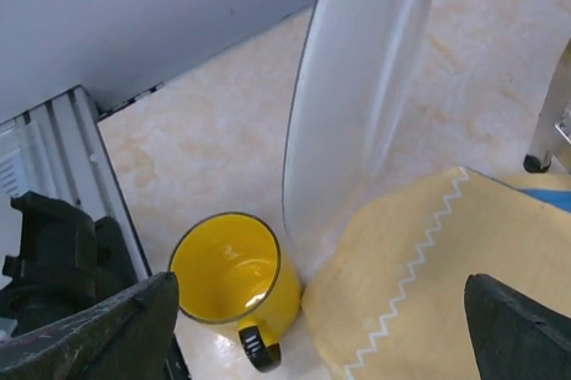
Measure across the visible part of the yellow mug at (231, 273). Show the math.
Physical span ~ 11.0 cm
Edges: (184, 237), (293, 320)
Span in the image = sqrt((293 - 184)**2 + (320 - 237)**2) = 137 px
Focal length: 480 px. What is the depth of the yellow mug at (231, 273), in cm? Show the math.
Distance from the camera = focal length * physical span / span in the image = 480 * 11.0 / 137 = 38.5 cm
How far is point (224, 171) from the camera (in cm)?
50.0
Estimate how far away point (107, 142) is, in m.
0.548
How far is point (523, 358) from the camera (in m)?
0.107
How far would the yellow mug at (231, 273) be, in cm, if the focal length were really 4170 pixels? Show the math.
Distance from the camera = focal length * physical span / span in the image = 4170 * 11.0 / 137 = 334.8 cm
